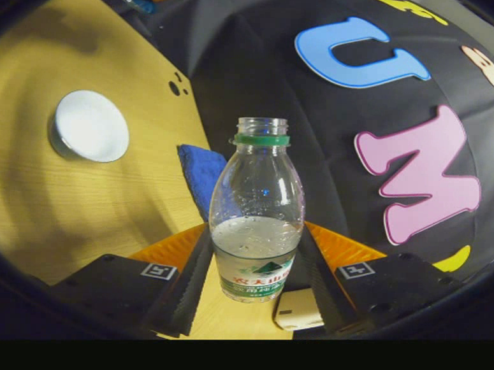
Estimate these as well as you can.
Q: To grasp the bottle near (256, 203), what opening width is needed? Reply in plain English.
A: In reality, the bottle near (256, 203) is 5.8 cm wide.
